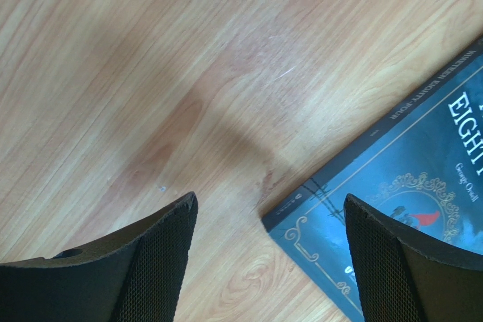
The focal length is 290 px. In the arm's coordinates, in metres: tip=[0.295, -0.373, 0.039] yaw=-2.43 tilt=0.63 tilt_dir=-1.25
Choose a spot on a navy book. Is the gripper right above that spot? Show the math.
Navy book: at (451, 154)
Going straight down, the gripper lands at: (258, 181)
Offset right in the image ≈ 0.125 m
Offset up in the image ≈ 0.014 m
Image right, in the arm's axes = (cos(yaw), sin(yaw)) = (cos(-2.43), sin(-2.43)) = (-0.757, -0.653)
Image up, in the arm's axes = (-sin(yaw), cos(yaw)) = (0.653, -0.757)
Move = offset right * image right + offset up * image up = 0.125 * (-0.757, -0.653) + 0.014 * (0.653, -0.757) = (-0.085, -0.092) m
Goal = tip + move = (0.295, -0.373) + (-0.085, -0.092) = (0.210, -0.465) m
Length of the move = sqrt((-0.085)^2 + (-0.092)^2) = 0.125 m
Lined up (within 0.02 m)? 0.125 >= 0.02, so no
